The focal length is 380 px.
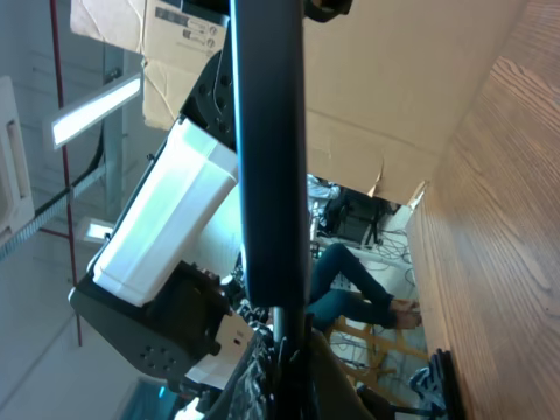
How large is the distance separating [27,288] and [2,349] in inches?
22.58

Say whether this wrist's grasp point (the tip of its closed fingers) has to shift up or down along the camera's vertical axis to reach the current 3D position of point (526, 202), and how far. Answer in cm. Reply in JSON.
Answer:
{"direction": "up", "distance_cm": 4.4}

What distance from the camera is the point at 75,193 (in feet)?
11.588

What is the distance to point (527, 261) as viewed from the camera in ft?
1.418

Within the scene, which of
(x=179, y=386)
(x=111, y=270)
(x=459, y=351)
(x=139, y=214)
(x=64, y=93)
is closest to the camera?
(x=139, y=214)

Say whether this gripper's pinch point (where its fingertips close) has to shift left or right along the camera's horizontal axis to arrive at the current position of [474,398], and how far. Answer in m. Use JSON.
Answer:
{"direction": "right", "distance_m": 0.235}

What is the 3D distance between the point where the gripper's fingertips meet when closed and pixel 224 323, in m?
0.314

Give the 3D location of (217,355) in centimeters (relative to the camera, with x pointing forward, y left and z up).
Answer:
(36.7, 5.9, -13.9)

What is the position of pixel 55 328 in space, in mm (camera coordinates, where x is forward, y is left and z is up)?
(4358, 2513, -1329)

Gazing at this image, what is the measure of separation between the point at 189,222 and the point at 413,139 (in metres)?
0.647

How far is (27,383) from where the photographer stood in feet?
13.155

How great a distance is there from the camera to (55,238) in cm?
388.8

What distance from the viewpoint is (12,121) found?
2.109m

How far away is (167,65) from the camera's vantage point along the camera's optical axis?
805 millimetres

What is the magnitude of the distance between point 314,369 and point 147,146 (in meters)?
4.203

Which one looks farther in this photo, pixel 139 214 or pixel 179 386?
pixel 179 386

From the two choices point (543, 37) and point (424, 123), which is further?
point (424, 123)

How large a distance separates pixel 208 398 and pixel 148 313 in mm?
116

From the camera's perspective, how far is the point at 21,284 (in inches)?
144.16

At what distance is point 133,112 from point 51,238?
1.488 meters

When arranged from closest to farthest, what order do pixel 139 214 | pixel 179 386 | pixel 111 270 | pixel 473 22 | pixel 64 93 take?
1. pixel 139 214
2. pixel 111 270
3. pixel 179 386
4. pixel 473 22
5. pixel 64 93

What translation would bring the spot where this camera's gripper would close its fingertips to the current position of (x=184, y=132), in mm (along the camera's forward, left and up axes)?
(154, 66, 85)

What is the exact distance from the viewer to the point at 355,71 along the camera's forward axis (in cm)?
75.3

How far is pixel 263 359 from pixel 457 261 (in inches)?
23.20

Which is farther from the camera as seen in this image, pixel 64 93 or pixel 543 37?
pixel 64 93

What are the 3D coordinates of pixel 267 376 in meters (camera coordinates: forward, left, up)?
(0.067, 0.002, -0.029)

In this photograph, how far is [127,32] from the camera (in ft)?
2.560
